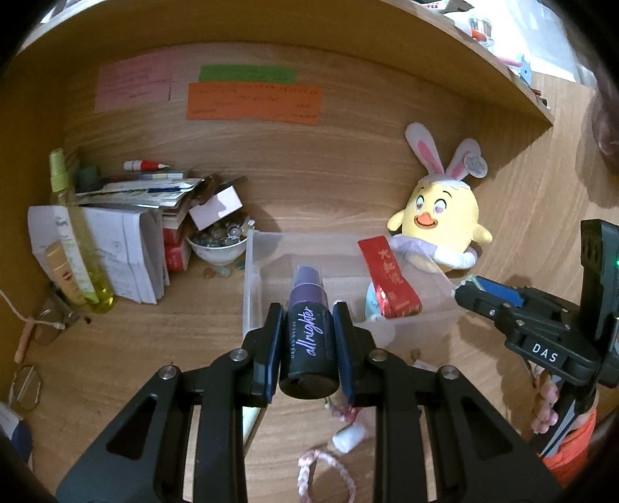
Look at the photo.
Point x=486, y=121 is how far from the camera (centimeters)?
31.9

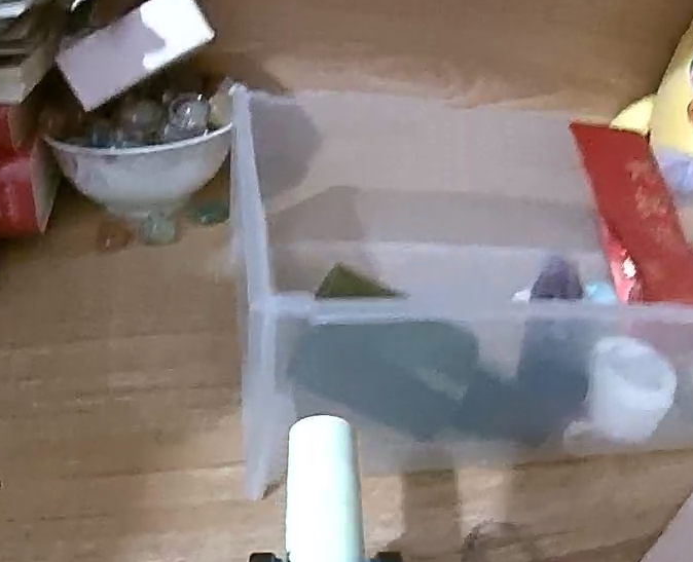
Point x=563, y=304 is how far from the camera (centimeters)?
17.0

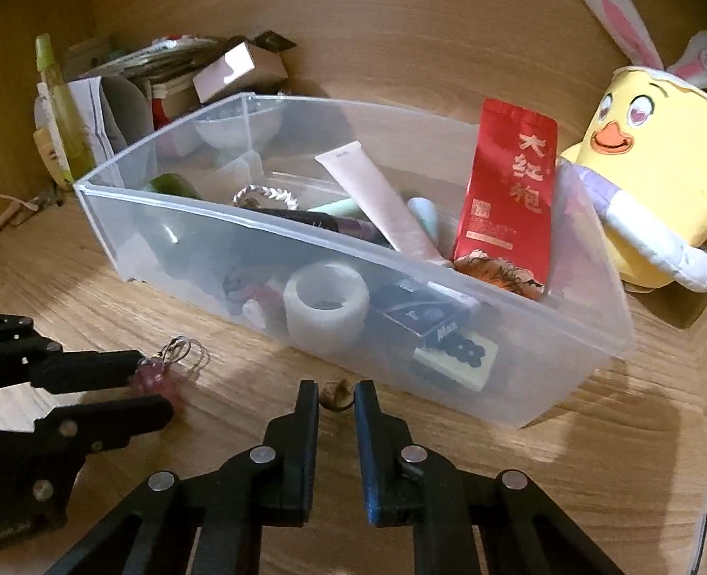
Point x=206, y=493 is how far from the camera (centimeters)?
6.3

